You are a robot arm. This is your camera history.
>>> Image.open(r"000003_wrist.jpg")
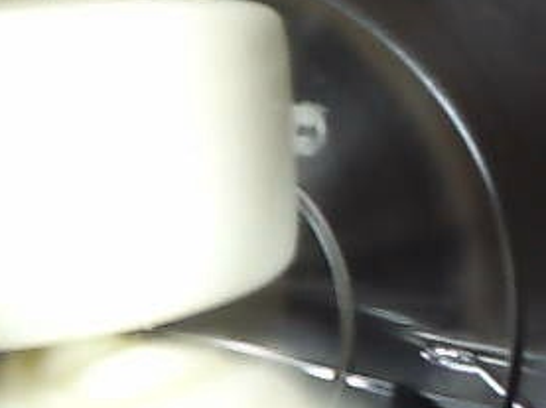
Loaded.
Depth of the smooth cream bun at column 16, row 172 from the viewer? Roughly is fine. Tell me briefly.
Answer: Maybe 8 centimetres.
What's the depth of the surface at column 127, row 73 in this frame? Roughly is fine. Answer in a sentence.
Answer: The camera is 8 centimetres from the surface at column 127, row 73.
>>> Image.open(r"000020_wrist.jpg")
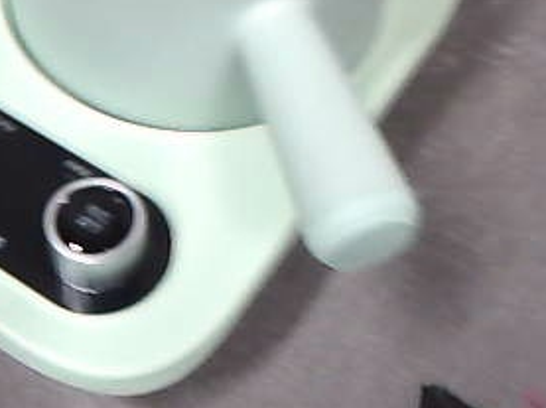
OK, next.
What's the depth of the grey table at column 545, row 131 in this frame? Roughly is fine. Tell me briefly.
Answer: Close to 42 centimetres.
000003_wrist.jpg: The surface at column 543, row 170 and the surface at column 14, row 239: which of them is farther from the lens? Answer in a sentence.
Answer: The more distant is the surface at column 543, row 170.
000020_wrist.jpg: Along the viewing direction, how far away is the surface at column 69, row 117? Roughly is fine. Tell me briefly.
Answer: Estimated at 32 centimetres.
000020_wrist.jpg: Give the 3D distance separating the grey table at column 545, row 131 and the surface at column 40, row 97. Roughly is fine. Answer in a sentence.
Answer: It's about 23 centimetres.
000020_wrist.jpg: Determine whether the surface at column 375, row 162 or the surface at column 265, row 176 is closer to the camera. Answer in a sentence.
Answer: The surface at column 375, row 162 is nearer.
